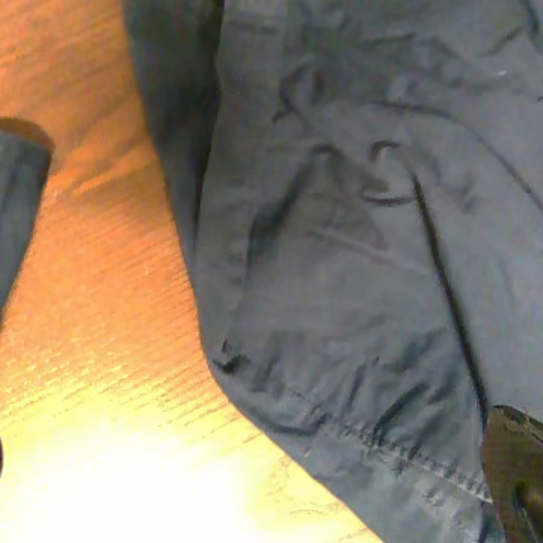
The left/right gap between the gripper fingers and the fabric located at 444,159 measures 4.2 inches to the right.
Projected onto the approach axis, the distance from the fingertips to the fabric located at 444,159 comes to 7.2 inches.
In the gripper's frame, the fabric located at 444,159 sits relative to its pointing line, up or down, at 0.7 inches up.
